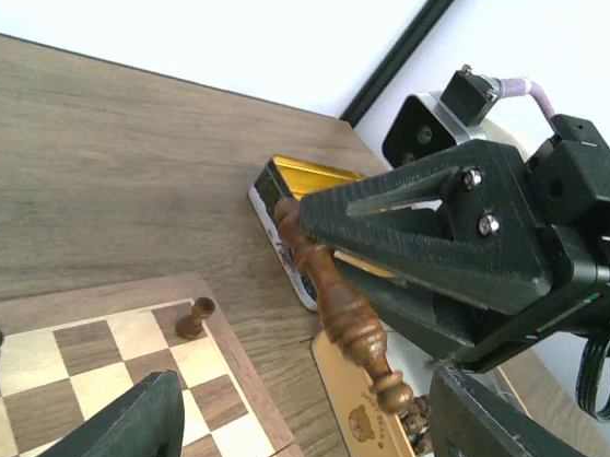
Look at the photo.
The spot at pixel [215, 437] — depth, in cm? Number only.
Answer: 25.0
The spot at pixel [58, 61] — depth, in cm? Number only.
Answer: 46.2
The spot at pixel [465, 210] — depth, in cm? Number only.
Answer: 15.6
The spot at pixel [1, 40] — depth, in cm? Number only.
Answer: 43.3
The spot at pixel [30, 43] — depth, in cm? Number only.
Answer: 48.9
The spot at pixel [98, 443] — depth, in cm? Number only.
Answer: 6.1
